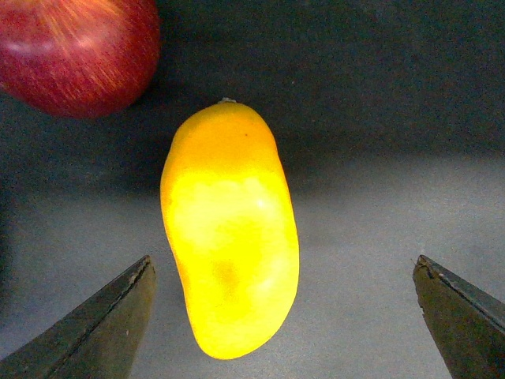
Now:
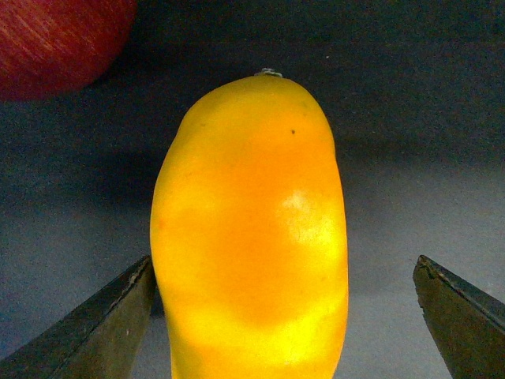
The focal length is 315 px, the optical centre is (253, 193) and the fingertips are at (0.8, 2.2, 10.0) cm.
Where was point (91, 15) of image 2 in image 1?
[136, 65]
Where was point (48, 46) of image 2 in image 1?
[114, 84]
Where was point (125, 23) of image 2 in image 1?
[154, 67]
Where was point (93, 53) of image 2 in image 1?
[136, 86]
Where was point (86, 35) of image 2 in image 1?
[133, 77]
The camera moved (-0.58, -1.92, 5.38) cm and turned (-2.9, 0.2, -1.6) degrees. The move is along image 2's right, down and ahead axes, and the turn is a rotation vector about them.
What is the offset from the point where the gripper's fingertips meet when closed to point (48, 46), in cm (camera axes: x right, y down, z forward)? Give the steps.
Match in image 1: (114, 84)
Lens distortion: small
Without the rotation = (114, 84) rotated by (2.9, -0.2, 1.6) degrees = (113, 62)
Disparity in x = 113 − 48 = 65 px
Pixels from centre = 113 − 253 = -140 px
Depth = (focal length × move right − pixels from centre × move ahead) / disparity = (315 × (-0.58) − (-140) × 5.38) / 65 = (-182.7 − (-753.2)) / 65 = 570.5 / 65 = 8.8 cm
Right of the camera = (x − centre x) × depth / focal length = (48 − 253) × 8.8 / 315 = -5.7 cm
Down from the camera = (y − centre y) × depth / focal length = (46 − 193) × 8.8 / 315 = -4.1 cm
Offset = (right, down, depth) − fingertips = (-5.7, -4.1, 8.8) − (0.8, 2.2, 10.0) = (-6.5, -6.3, -1.2) cm
Is that point where the fingertips would close? no
